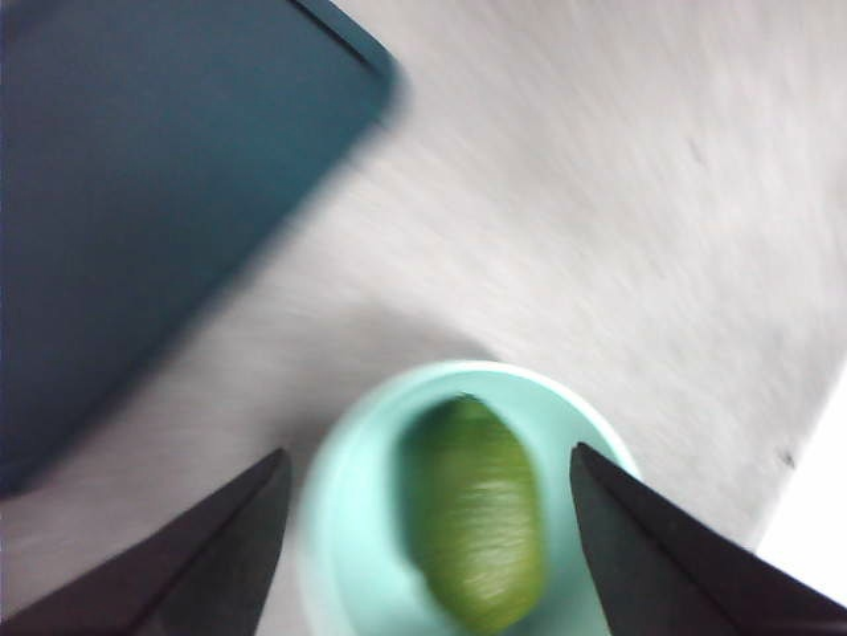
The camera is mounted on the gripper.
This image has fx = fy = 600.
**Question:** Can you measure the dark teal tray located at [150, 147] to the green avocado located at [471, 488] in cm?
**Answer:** Best guess: 20.7 cm.

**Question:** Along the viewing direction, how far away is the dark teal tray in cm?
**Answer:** Looks like 27.5 cm.

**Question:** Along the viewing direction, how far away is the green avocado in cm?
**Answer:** It's about 21.5 cm away.

